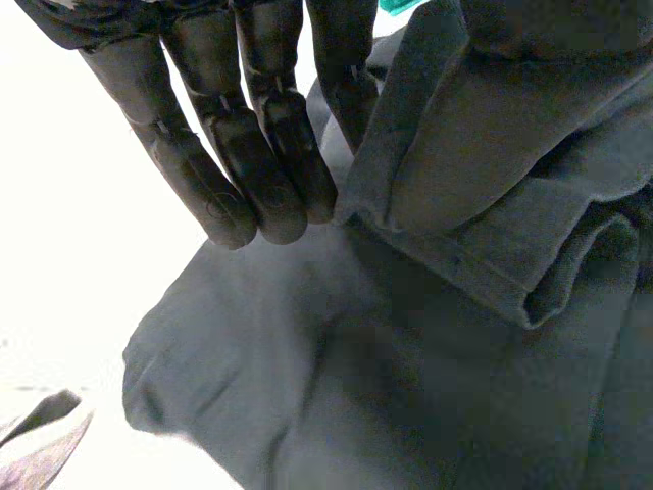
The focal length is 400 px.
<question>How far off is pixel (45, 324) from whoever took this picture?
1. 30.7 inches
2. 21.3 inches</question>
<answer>2</answer>
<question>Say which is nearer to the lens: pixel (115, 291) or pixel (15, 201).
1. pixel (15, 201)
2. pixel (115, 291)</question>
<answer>1</answer>
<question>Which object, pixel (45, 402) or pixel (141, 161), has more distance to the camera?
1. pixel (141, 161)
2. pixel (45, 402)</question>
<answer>1</answer>
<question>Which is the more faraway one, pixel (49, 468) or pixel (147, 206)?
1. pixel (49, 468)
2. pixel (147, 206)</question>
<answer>2</answer>
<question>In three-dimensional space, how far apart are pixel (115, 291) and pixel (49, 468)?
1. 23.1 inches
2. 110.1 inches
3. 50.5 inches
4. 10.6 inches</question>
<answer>4</answer>
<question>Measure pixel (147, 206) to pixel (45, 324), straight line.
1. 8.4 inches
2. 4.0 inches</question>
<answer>1</answer>
